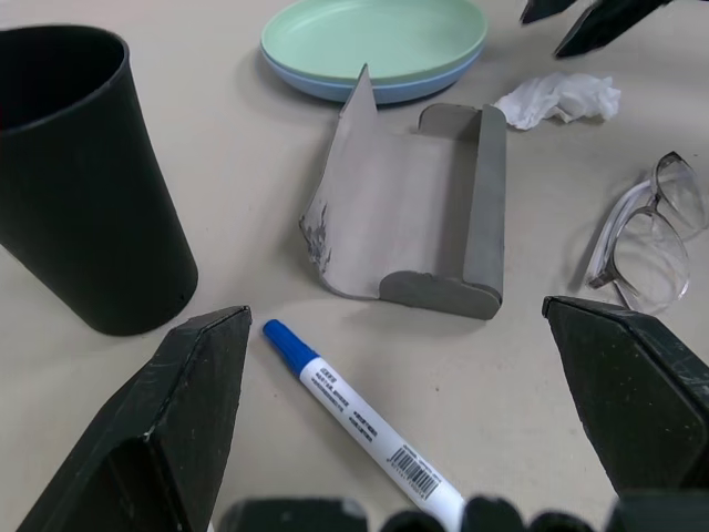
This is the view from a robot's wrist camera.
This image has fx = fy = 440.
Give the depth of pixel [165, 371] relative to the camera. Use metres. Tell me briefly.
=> Approximately 0.066 m.
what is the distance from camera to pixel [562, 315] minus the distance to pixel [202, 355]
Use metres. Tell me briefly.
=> Estimated 0.025 m.
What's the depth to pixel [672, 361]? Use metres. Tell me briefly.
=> Roughly 0.065 m from the viewpoint.
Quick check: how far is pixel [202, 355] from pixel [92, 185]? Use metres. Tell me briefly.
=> Best guess: 0.089 m.
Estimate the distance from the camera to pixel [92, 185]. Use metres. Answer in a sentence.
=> I'd estimate 0.131 m.
